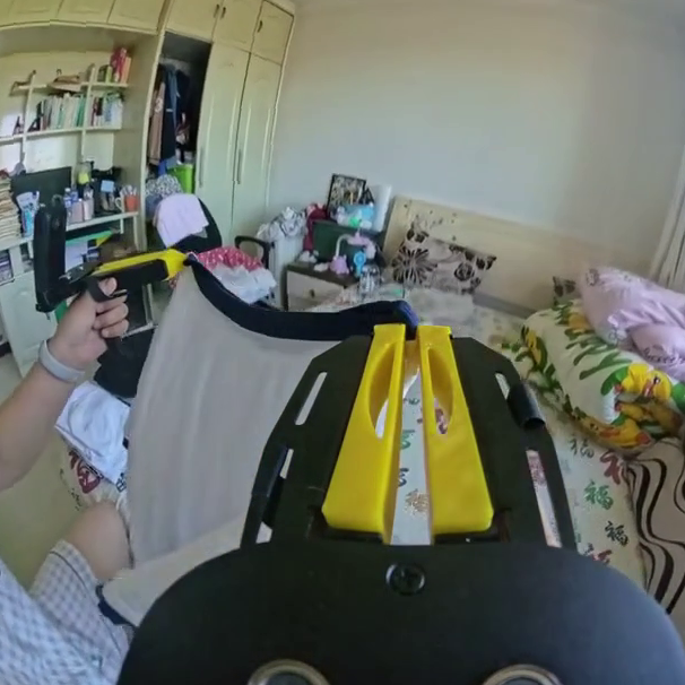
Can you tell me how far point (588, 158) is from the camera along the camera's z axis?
4.309 feet

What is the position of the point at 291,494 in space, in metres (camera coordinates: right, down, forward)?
(-0.013, 0.034, 0.067)

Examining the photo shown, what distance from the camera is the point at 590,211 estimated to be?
4.661ft

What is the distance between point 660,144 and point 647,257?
0.747m

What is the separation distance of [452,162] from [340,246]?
37.28 inches

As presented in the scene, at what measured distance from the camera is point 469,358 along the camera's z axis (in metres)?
0.093

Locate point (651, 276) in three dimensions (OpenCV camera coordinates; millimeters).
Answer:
(1717, -379, 1188)

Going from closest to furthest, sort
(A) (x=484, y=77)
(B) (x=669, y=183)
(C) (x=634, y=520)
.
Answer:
(C) (x=634, y=520) < (B) (x=669, y=183) < (A) (x=484, y=77)

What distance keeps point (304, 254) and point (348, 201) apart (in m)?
0.498

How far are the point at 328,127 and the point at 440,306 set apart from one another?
171.5 centimetres

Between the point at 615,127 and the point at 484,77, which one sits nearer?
the point at 615,127

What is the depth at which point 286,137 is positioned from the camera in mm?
2407

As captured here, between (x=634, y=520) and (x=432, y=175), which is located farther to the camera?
(x=432, y=175)

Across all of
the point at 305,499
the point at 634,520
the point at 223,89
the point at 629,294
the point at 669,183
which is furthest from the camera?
the point at 223,89

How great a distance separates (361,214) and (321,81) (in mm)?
1253

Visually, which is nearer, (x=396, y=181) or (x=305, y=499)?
(x=305, y=499)

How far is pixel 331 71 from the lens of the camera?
1976 mm

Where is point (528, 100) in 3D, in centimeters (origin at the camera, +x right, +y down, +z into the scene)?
(106.7, -153.0, 137.9)

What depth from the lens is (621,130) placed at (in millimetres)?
1124

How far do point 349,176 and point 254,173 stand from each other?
0.883m

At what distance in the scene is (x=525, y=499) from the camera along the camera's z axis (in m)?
0.055

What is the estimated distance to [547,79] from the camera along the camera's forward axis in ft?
4.113

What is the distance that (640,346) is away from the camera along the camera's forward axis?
747 millimetres
